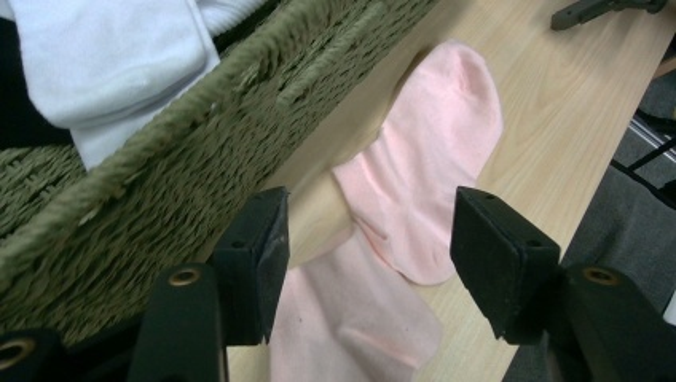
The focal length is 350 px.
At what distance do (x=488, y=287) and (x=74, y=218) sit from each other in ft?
0.32

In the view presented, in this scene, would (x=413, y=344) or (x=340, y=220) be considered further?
(x=340, y=220)

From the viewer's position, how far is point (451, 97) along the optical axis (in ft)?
0.82

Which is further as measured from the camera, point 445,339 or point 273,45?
point 445,339

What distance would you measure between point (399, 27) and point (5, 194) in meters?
0.24

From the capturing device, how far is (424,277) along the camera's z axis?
0.709ft

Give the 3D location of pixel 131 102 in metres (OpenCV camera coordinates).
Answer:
(-0.098, -0.042, 0.162)

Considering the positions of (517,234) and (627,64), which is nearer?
(517,234)

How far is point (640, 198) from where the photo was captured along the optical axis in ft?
1.19

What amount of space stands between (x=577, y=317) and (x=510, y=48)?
0.28 m

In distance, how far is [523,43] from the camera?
28.7 cm

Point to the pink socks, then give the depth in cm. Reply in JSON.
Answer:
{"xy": [415, 198], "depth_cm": 22.7}

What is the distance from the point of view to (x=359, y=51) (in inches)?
7.23

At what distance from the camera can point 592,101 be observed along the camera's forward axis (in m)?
0.29

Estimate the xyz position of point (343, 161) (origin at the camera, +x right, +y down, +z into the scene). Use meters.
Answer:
(0.003, -0.019, 0.225)

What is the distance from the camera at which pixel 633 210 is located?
0.35 meters

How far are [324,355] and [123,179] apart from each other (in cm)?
13.9

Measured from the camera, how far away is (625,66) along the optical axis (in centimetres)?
30.5
